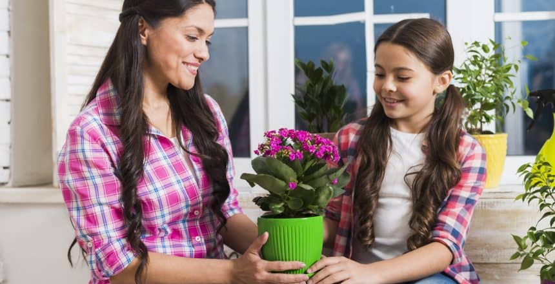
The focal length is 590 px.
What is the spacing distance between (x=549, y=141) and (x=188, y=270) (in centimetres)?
100

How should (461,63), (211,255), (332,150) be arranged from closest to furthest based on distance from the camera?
(332,150) < (211,255) < (461,63)

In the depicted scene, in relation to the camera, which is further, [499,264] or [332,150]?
[499,264]

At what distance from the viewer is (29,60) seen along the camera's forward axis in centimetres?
212

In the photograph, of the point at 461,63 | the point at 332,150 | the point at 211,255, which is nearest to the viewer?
the point at 332,150

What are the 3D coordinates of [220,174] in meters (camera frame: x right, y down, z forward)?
(-0.15, 0.09, 1.58)

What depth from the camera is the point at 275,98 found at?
2.15m

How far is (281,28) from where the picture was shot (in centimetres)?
214

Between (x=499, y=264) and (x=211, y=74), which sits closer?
(x=499, y=264)

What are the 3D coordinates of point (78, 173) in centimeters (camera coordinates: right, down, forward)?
(-46, 7, 135)

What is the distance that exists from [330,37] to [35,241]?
4.25 ft

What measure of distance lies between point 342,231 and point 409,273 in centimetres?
27

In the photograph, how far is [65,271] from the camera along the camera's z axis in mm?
2051

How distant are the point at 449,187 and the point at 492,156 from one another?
1.18 ft

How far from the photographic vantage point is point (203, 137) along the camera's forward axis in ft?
5.22

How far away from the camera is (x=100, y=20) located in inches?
80.2

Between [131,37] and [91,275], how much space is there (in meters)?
0.60

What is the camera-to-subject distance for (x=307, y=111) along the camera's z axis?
1929mm

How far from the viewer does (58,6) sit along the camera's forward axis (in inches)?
76.5

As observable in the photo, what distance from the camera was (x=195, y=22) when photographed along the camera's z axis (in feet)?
4.70

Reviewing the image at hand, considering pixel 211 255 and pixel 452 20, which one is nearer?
pixel 211 255

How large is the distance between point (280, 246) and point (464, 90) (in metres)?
0.84

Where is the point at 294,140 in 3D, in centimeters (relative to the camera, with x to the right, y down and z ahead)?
(4, 0, 128)
